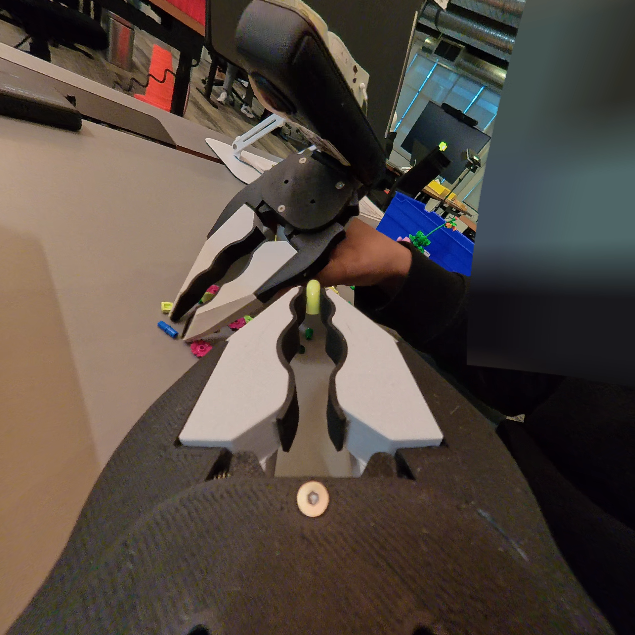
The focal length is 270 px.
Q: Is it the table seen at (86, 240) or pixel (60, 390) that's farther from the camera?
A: The table seen at (86, 240)
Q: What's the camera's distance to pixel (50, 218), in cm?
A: About 20.8 centimetres
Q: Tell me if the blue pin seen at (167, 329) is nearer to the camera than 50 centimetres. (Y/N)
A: Y
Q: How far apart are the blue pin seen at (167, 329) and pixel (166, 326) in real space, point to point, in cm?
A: About 0.3 centimetres
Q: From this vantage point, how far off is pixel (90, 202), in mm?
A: About 242 millimetres
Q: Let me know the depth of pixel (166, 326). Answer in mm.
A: About 190 millimetres
